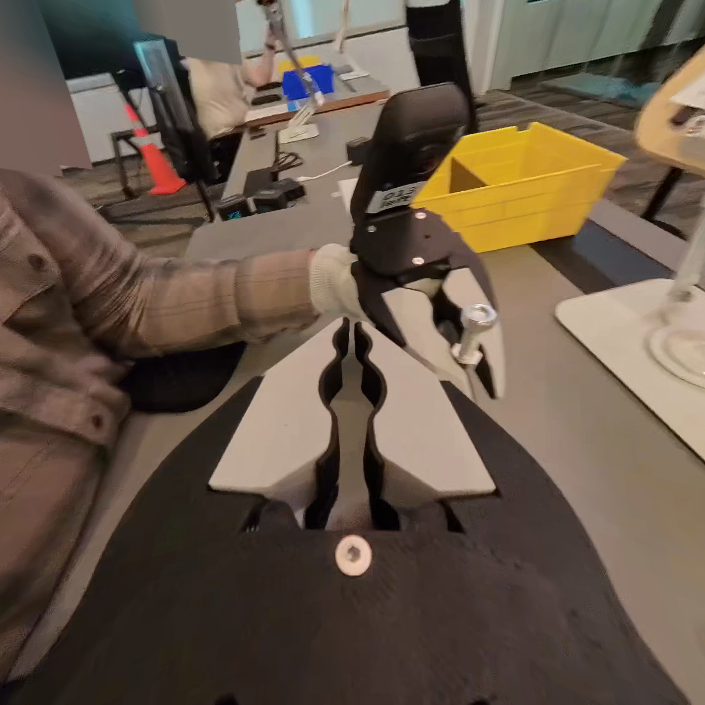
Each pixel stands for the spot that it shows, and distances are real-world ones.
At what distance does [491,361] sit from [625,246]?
1.346 ft

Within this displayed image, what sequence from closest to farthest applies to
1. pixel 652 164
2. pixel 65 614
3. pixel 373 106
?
pixel 65 614 < pixel 373 106 < pixel 652 164

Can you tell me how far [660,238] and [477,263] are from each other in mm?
414

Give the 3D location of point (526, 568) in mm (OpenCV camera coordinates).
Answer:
(29, 35, 49)

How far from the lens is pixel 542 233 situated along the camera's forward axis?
43.8 cm

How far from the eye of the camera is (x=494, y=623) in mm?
43

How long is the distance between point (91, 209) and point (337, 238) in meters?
0.344

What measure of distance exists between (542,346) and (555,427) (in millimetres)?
98

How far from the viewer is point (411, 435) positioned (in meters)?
0.076

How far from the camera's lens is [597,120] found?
283.4 centimetres

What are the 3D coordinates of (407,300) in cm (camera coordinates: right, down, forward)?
(3.6, -3.5, 19.7)

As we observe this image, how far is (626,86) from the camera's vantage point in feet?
10.754

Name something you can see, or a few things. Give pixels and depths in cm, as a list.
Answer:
- bolt (475, 324): 15.7 cm
- yellow bin (526, 191): 37.8 cm
- plaid sleeve (152, 297): 33.2 cm
- nut (469, 358): 18.0 cm

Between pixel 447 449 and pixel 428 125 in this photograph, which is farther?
pixel 428 125

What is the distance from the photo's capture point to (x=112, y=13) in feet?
7.855

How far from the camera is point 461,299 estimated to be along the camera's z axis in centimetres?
19.8

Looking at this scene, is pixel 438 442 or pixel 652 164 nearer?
pixel 438 442

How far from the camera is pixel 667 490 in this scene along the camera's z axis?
222 mm
